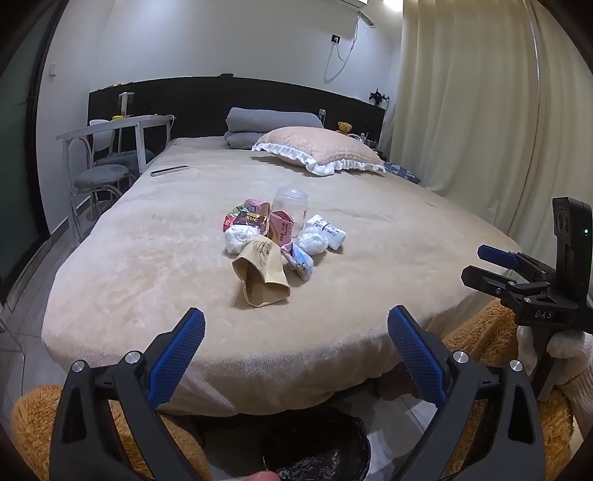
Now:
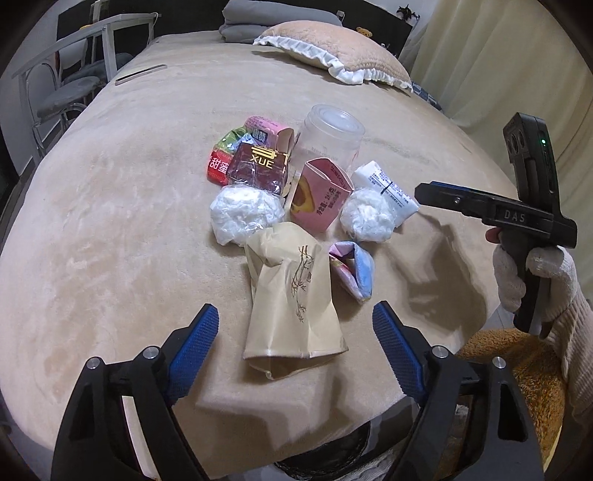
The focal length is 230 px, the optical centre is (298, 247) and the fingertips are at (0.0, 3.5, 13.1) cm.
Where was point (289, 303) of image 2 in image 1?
[255, 257]
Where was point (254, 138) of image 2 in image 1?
[248, 210]
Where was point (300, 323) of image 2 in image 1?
[261, 267]
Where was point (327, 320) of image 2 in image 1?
[278, 274]
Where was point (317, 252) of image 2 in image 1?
[273, 245]
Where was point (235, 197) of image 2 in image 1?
[236, 227]
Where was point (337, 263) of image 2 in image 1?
[284, 252]
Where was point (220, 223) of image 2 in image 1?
[229, 239]
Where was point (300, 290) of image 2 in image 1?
[261, 254]
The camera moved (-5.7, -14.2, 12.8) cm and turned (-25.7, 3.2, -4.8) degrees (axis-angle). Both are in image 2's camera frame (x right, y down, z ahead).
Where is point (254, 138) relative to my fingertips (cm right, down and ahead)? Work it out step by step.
Same point in image 1: (248, 210)
Lens distortion: too large to triangulate
Estimated depth ≈ 22.9 cm
Right of the camera ≈ -4.9 cm
Down from the camera ≈ -12.0 cm
From the fingertips = (right, down, depth) - fingertips = (-4.9, -12.0, 22.9) - (0.0, 3.5, 13.1) = (-4.9, -15.5, 9.8) cm
Between the fingers? no
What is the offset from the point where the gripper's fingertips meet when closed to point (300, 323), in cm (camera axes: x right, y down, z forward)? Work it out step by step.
Same point in image 1: (261, 267)
Lens distortion: small
Without the rotation = (261, 267) rotated by (25.7, -3.2, 4.8) degrees = (247, 155)
Disparity in y = 155 - 323 = -168 px
Pixels from centre = 155 - 247 = -92 px
Depth = (focal length · move down - pixels from centre · move ahead) / disparity = (230 · (-14.2) - (-92) · 12.8) / (-168) = (-3266 - (-1177.6)) / (-168) = -2088.4 / (-168) = 12.4 cm
Right of the camera ≈ 0.1 cm
Down from the camera ≈ 4.3 cm
From the fingertips = (right, down, depth) - fingertips = (0.1, 4.3, 12.4) - (0.0, 3.5, 13.1) = (0.1, 0.8, -0.7) cm
Between the fingers? yes
